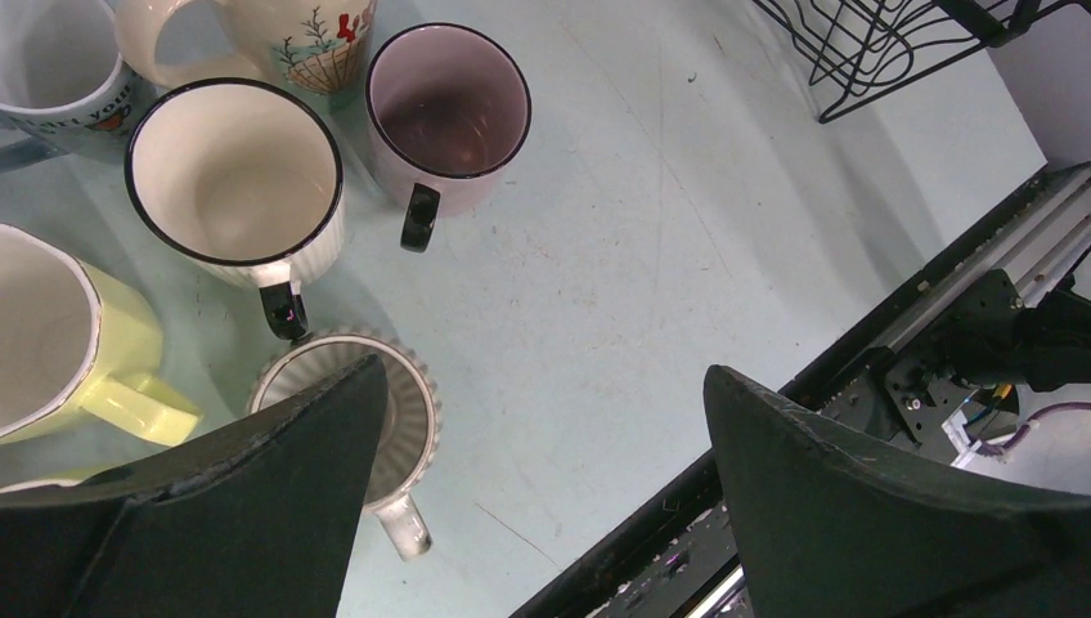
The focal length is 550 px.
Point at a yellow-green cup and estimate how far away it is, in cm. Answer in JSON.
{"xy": [50, 366], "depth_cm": 28.2}
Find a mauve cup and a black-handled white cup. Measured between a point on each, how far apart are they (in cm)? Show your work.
Mauve cup: pixel (448, 93), depth ≈ 35.2 cm
Black-handled white cup: pixel (233, 160), depth ≈ 30.5 cm
Offset in the image plane ≈ 12.4 cm
Depth offset = 35.2 - 30.5 = 4.7 cm
Distance = sqrt(offset in the image plane^2 + depth offset^2) = sqrt(12.4^2 + 4.7^2) = 13.3 cm
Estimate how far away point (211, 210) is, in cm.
32.3
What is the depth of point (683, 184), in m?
0.438
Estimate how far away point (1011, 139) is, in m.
0.578
